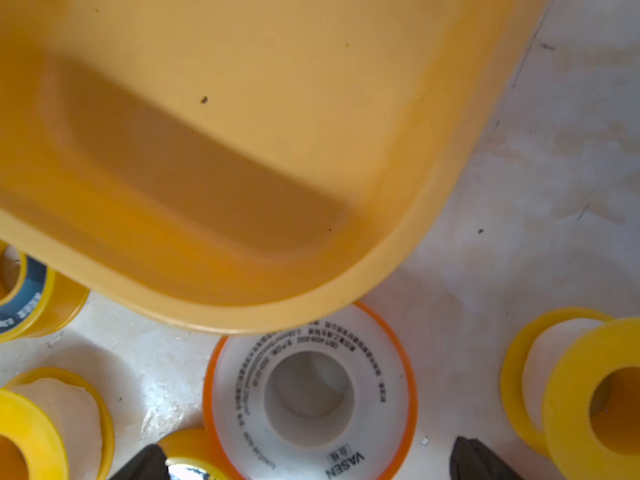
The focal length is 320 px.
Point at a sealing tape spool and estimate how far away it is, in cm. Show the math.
Pixel: (310, 461)
Edge pixels: (217, 442), (415, 390)
Size in the image = √((415 - 217)² + (442 - 390)²) = 205 px
Real size ≈ 7.0 cm
Distance = focal length · real size / size in the image = 320 · 7.0 / 205 = 10.9 cm
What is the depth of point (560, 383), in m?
0.10
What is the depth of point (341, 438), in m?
0.11
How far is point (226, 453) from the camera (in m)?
0.11
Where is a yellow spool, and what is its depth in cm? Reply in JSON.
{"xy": [636, 453], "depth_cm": 10.6}
